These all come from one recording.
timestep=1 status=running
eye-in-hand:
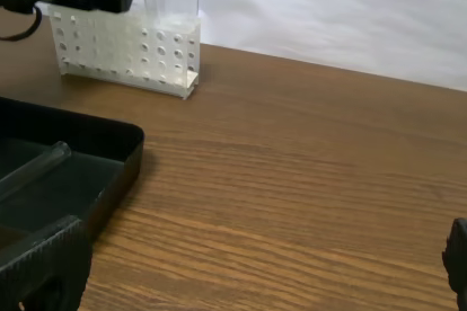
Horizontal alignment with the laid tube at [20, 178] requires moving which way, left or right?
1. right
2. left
2. left
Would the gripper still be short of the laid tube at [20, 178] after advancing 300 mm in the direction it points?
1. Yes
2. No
2. No
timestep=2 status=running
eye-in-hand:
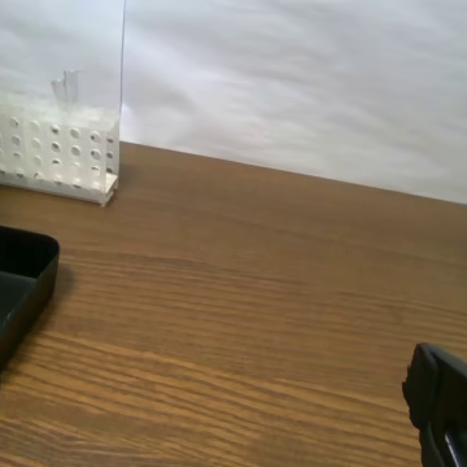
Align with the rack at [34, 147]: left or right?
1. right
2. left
2. left
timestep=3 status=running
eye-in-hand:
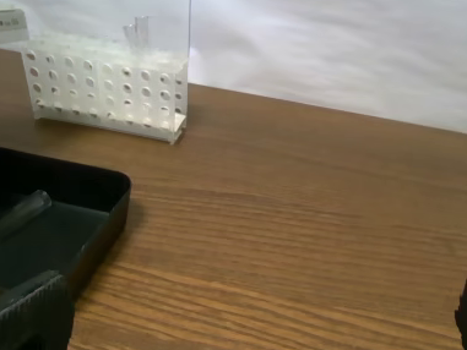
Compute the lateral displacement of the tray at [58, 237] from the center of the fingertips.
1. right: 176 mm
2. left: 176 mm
2. left: 176 mm
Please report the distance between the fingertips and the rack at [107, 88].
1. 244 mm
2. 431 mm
2. 431 mm
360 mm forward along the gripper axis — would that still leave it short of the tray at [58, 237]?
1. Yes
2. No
2. No
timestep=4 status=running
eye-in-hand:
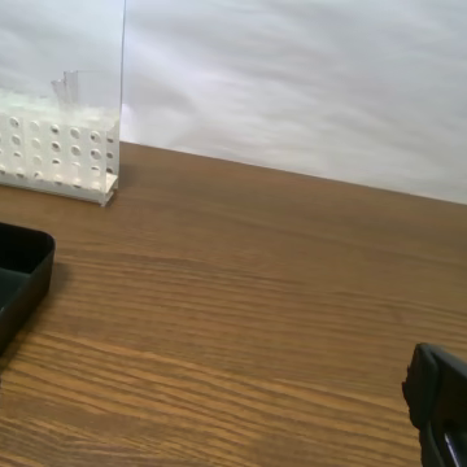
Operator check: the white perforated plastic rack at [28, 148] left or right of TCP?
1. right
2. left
2. left
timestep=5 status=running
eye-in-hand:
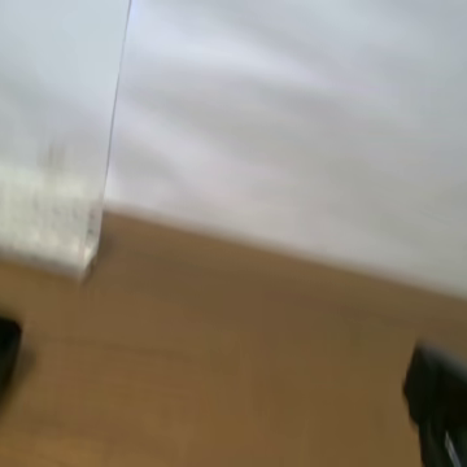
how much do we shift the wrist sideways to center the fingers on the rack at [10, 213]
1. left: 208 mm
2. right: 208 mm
1. left: 208 mm
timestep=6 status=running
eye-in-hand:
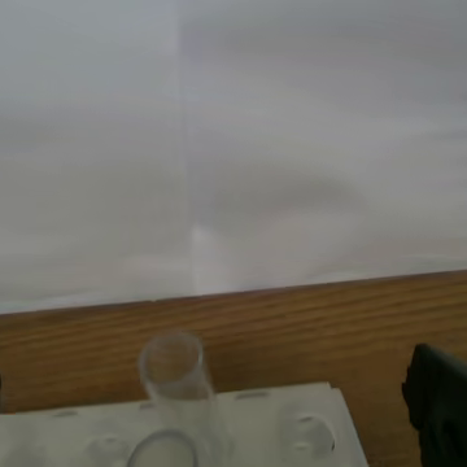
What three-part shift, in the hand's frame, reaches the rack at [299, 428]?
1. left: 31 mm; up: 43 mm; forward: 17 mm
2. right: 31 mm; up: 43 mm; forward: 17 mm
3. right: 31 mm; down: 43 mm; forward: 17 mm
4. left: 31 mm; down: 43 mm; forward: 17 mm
3. right: 31 mm; down: 43 mm; forward: 17 mm
